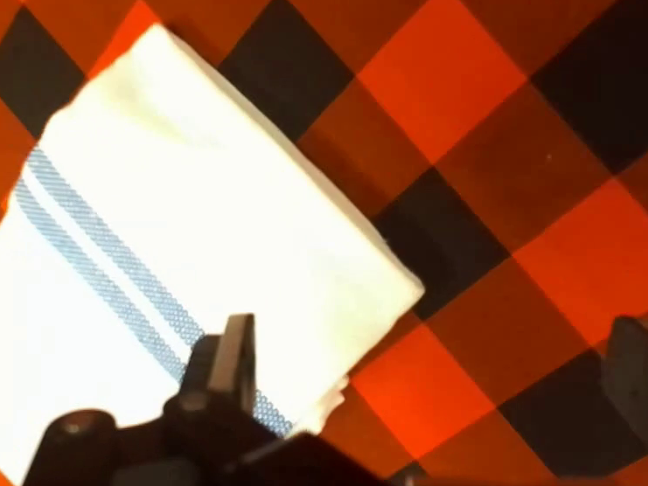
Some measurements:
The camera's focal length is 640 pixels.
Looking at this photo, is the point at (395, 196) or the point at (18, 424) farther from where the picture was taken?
the point at (18, 424)
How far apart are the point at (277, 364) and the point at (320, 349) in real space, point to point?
about 1.8 centimeters
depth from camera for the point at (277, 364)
about 24.1 centimeters
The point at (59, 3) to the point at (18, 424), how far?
about 19.1 centimeters
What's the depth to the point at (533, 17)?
about 20.2 centimeters
